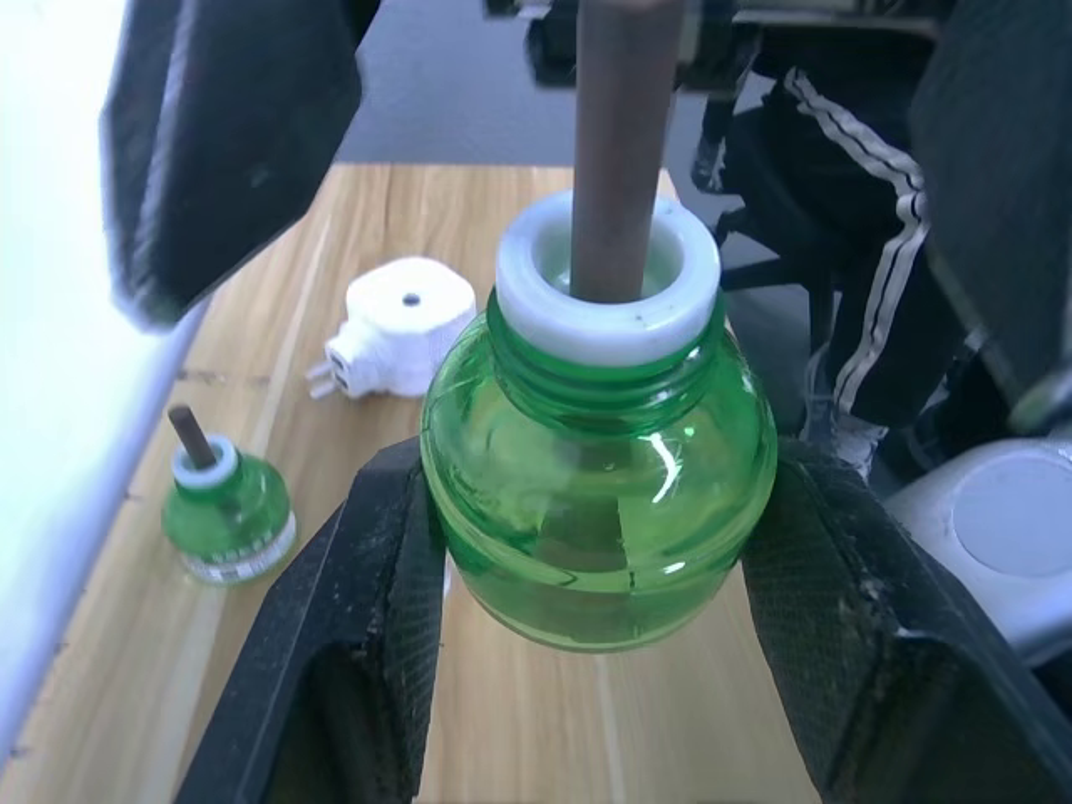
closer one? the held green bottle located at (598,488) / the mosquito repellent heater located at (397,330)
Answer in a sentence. The nearer one is the held green bottle.
